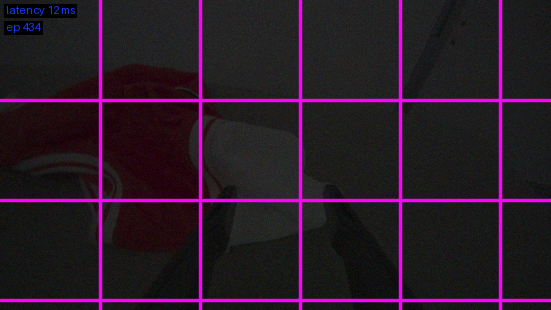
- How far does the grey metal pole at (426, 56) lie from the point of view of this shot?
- Roughly 0.453m.
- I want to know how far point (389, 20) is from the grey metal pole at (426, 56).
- ~0.133m
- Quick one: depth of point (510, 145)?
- Somewhere near 0.590m.
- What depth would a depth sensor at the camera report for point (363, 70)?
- 0.460m.
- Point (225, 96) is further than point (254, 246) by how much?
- 0.170m more distance.
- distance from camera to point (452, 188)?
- Roughly 0.219m.
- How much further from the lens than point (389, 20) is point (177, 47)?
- By about 0.084m.
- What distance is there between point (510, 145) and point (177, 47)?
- The distance is about 0.943m.
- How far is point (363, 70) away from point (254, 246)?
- About 0.443m, straight-line.
